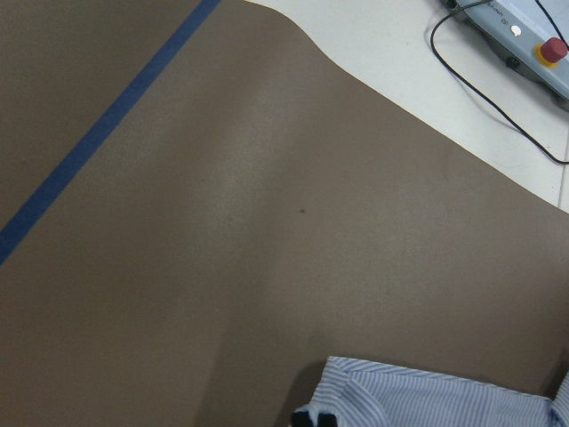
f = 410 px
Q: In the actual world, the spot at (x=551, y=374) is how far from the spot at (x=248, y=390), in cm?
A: ~20.4 centimeters
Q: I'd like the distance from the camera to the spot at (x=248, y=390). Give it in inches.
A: ~8.1 inches
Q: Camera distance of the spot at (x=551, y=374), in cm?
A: ~26.9 centimeters
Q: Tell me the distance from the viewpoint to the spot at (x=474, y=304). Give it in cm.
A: ~26.7 centimeters
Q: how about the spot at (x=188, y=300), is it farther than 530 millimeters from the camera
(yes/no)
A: no
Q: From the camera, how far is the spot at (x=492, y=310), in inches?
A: ~10.6 inches
